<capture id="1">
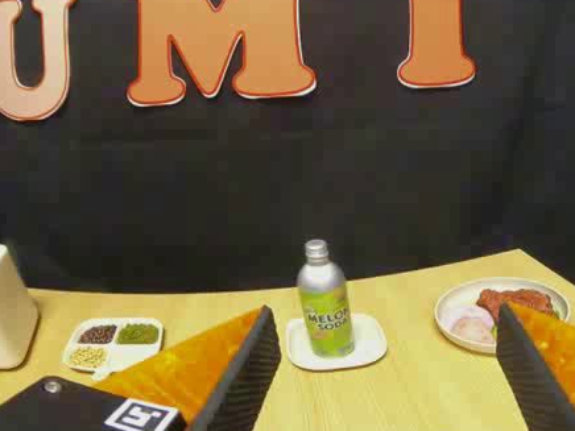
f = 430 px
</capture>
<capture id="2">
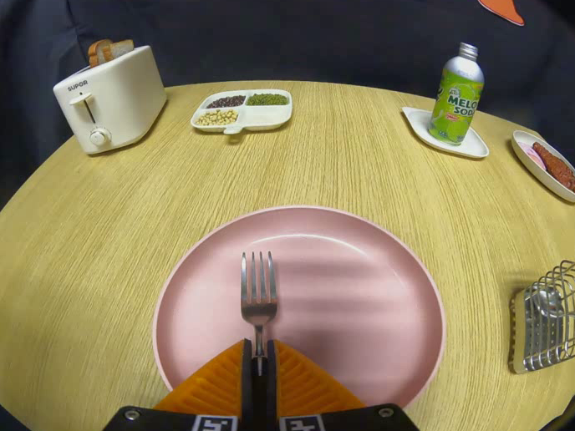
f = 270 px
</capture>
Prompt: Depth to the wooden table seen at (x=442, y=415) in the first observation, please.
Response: The estimated depth of the wooden table seen at (x=442, y=415) in the first observation from the camera is 42 centimeters.

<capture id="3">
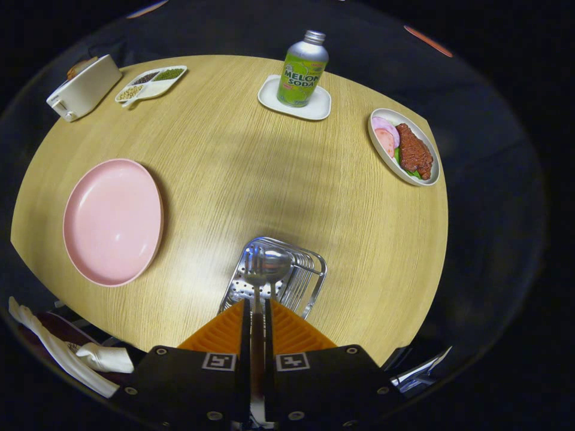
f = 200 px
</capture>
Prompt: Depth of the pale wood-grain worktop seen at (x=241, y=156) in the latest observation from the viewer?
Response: The pale wood-grain worktop seen at (x=241, y=156) in the latest observation has a depth from the camera of 28 centimeters.

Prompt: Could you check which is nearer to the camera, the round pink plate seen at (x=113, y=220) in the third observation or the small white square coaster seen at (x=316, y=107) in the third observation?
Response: From the camera's viewpoint, the closer of the round pink plate seen at (x=113, y=220) in the third observation and the small white square coaster seen at (x=316, y=107) in the third observation is the round pink plate.

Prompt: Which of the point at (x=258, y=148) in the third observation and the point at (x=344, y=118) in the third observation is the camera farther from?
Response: Depth comparison of the point at (x=258, y=148) in the third observation and the point at (x=344, y=118) in the third observation: the farther is the point at (x=344, y=118) in the third observation.

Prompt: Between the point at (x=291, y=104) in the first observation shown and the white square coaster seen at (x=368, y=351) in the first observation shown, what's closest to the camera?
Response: Measured from the camera, the closer of the point at (x=291, y=104) in the first observation shown and the white square coaster seen at (x=368, y=351) in the first observation shown is the white square coaster seen at (x=368, y=351) in the first observation shown.

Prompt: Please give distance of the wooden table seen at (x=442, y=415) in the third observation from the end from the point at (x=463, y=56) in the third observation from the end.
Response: The distance of the wooden table seen at (x=442, y=415) in the third observation from the end from the point at (x=463, y=56) in the third observation from the end is about 70 centimeters.

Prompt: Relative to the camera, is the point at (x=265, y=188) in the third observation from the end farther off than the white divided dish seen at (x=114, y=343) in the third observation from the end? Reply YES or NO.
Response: YES

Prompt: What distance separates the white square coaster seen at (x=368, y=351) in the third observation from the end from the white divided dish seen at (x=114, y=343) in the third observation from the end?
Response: A straight line from the white square coaster seen at (x=368, y=351) in the third observation from the end to the white divided dish seen at (x=114, y=343) in the third observation from the end would be 38 centimeters long.

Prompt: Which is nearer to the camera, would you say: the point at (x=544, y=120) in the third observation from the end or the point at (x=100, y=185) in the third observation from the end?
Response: Comparing the point at (x=544, y=120) in the third observation from the end and the point at (x=100, y=185) in the third observation from the end, the smaller distance from the camera belongs to the point at (x=544, y=120) in the third observation from the end.

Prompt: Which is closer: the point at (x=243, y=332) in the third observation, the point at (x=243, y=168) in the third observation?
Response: Of the point at (x=243, y=332) in the third observation and the point at (x=243, y=168) in the third observation, the shallower in depth is the point at (x=243, y=332) in the third observation.

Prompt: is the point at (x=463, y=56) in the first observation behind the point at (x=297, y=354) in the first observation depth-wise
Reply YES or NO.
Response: YES

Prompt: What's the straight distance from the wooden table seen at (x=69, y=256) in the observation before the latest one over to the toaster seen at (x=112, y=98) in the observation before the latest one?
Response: The straight-line distance between the wooden table seen at (x=69, y=256) in the observation before the latest one and the toaster seen at (x=112, y=98) in the observation before the latest one is 26 centimeters.

